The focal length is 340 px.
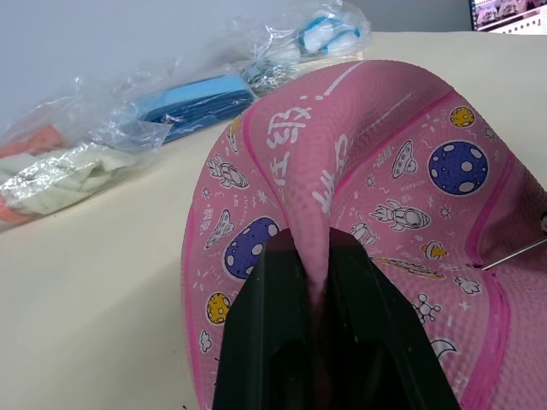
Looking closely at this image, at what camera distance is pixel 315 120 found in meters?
0.09

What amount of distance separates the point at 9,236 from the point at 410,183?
1.336ft

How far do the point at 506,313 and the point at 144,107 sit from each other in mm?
472

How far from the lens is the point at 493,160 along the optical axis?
13.8cm

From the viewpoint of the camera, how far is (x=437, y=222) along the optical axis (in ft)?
0.45

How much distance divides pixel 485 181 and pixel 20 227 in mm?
434

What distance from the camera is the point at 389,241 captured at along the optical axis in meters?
0.13

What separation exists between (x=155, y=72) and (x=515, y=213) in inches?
24.49

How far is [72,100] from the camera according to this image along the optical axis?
48.3 centimetres

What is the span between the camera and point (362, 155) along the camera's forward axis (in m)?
0.12

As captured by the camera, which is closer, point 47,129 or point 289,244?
point 289,244

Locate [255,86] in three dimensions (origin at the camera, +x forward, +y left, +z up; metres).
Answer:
(0.553, 0.033, 0.197)

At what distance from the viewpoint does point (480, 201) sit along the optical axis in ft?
0.45

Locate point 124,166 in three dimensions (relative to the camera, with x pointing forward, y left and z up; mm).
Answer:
(395, 178, 46)

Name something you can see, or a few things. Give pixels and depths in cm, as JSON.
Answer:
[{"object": "ball", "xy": [342, 163], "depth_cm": 8.9}]

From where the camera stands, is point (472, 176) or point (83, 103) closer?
point (472, 176)

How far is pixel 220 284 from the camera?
0.12m

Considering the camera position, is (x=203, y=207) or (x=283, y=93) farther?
(x=203, y=207)
